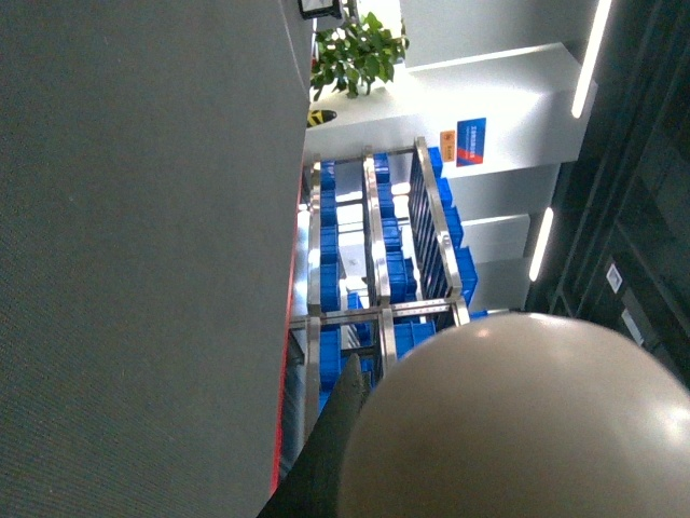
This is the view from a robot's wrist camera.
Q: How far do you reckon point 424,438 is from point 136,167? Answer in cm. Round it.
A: 37
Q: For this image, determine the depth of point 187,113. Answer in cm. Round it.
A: 48
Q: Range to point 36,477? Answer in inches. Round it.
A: 9
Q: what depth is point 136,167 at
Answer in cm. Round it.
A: 37
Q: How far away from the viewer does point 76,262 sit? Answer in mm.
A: 282
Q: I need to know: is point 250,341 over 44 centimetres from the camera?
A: yep
